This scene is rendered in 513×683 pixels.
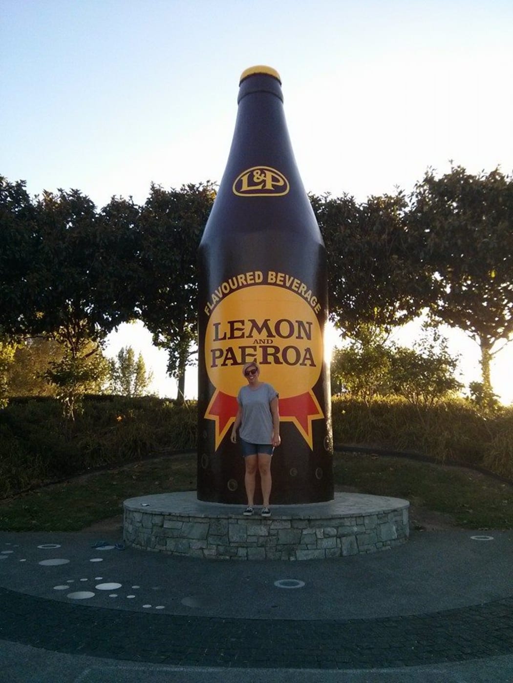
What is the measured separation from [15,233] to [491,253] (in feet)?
41.5

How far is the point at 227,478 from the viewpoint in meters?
8.45

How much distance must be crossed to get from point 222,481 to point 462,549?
11.7 feet

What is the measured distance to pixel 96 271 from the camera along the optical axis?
50.5ft

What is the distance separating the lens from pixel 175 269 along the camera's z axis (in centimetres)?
1571

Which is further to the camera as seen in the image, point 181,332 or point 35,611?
point 181,332

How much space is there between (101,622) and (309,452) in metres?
4.56

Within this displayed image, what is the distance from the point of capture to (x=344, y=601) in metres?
5.20

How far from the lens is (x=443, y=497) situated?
10984mm

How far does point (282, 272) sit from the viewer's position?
28.8 ft

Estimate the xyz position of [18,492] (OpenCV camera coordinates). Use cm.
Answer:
(-539, 343, 1238)

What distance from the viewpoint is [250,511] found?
7.32 m

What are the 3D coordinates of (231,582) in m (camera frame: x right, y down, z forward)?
(-0.27, 2.64, 5.95)

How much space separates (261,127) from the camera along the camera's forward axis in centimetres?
980

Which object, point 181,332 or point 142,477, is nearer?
point 142,477

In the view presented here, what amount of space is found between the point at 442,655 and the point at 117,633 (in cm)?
244

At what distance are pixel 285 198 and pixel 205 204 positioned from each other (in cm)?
764

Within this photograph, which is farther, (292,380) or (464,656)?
(292,380)

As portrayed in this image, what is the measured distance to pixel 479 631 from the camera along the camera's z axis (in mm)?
4379

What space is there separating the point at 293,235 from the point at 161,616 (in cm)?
607

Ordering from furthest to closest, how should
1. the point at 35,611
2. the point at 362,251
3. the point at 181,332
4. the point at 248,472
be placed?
the point at 181,332 → the point at 362,251 → the point at 248,472 → the point at 35,611

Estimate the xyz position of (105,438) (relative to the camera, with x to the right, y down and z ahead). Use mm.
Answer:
(-4270, 2752, 15406)

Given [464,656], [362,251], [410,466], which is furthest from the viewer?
[362,251]
